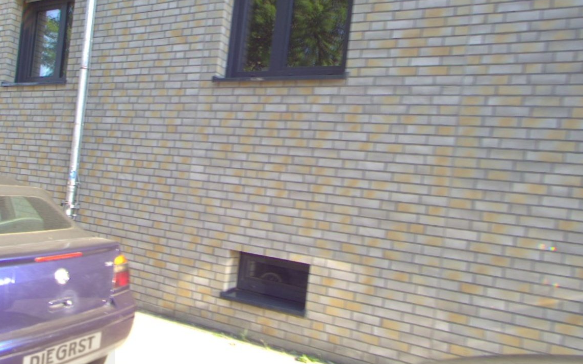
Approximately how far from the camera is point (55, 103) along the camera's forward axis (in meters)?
6.38

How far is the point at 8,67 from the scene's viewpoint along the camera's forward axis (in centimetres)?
698

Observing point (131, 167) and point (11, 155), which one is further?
point (11, 155)

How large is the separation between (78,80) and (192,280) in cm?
298

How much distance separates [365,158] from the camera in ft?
15.0

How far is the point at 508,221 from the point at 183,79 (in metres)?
3.45

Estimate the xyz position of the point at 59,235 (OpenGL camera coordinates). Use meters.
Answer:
(-1.55, -0.34, -3.18)

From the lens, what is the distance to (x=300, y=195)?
4.79 metres

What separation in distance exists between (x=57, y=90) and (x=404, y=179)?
4615mm

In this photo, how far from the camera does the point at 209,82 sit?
528 centimetres

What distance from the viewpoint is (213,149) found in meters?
5.23

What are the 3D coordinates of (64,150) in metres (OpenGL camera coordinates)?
(-2.95, 0.40, -6.24)

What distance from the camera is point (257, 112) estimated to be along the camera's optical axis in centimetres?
502

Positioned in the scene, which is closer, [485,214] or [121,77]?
[485,214]

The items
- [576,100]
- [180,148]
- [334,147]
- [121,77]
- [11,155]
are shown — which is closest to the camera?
[576,100]

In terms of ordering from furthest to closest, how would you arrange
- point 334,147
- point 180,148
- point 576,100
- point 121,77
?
1. point 121,77
2. point 180,148
3. point 334,147
4. point 576,100

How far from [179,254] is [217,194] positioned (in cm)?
76

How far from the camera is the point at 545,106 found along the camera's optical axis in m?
4.07

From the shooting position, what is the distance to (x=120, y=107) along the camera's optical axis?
230 inches

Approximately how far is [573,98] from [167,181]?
12.3 ft

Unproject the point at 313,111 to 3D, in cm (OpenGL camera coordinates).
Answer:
(20, 63, -481)

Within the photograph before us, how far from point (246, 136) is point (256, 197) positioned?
0.61m

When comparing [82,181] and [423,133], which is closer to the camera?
[423,133]
